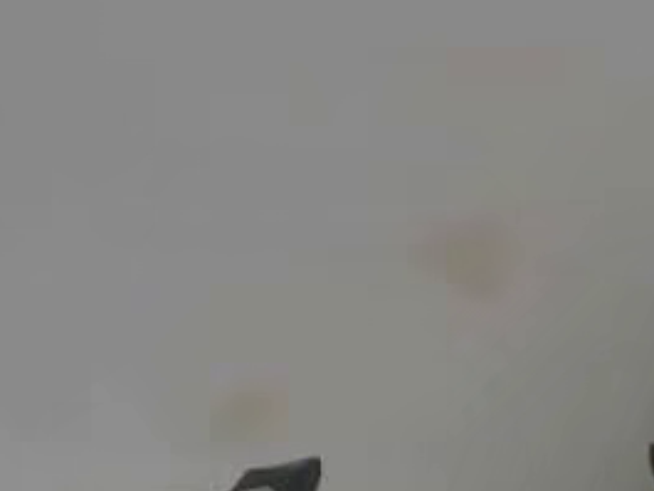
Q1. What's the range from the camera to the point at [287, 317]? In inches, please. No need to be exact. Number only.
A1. 28

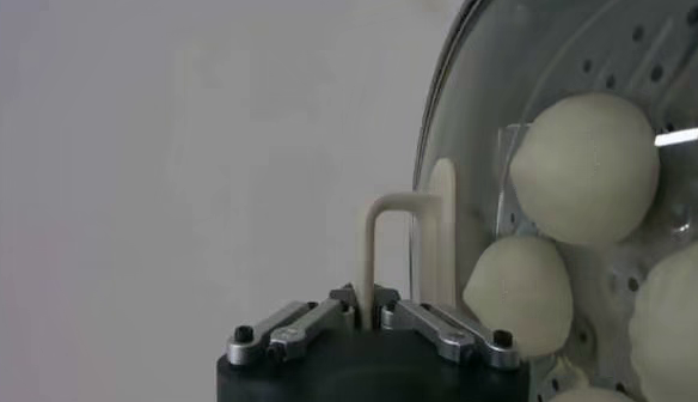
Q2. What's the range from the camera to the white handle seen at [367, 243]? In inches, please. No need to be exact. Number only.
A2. 8

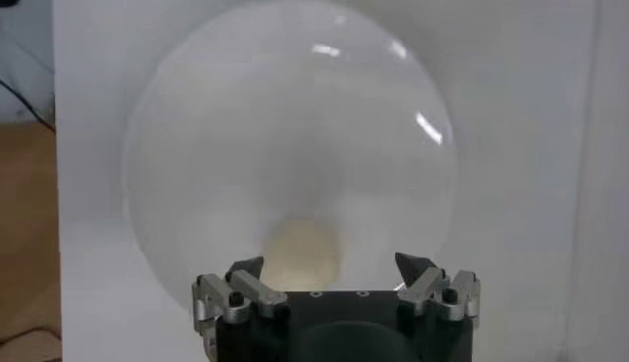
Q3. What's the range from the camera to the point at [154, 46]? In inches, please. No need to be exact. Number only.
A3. 11

